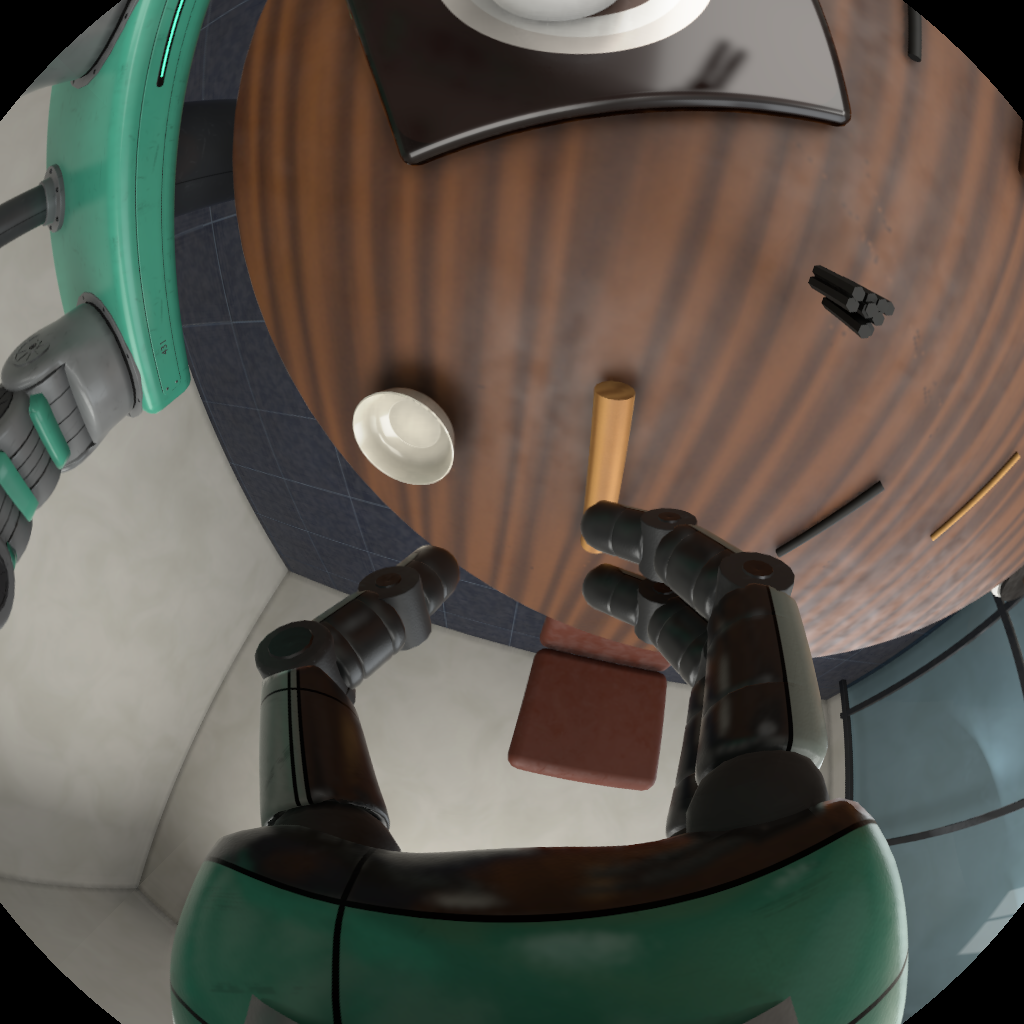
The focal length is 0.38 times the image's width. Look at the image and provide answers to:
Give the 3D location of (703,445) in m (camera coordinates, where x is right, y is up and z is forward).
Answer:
(0.187, 0.065, 0.343)

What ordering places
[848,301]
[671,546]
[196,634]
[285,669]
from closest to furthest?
1. [285,669]
2. [671,546]
3. [848,301]
4. [196,634]

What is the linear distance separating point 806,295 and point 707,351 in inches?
4.09

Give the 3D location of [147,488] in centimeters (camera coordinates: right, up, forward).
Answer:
(-182.5, 11.8, 133.3)

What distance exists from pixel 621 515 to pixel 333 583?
2.90m

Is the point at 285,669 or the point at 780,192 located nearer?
the point at 285,669

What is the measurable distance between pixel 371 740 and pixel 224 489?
1.78 metres

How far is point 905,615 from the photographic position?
41.1 centimetres

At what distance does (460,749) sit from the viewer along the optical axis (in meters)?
2.03

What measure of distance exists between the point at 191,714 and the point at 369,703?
1319mm

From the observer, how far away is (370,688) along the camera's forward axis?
2228 millimetres

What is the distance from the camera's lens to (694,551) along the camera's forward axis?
0.08 meters

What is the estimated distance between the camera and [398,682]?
2.28 metres

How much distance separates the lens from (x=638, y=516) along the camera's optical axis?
106mm

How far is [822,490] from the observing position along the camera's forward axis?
32.9 cm

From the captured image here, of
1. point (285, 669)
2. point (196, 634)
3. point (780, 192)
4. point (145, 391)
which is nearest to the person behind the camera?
point (285, 669)

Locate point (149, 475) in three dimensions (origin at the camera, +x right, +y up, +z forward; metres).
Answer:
(-1.810, 0.182, 1.332)

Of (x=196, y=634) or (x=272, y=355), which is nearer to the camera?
(x=272, y=355)

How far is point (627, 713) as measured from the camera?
1.17 m

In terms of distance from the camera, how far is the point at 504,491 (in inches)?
18.12

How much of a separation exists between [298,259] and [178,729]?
2880 mm

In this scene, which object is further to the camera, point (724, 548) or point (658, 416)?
point (658, 416)

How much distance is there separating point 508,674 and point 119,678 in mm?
2417
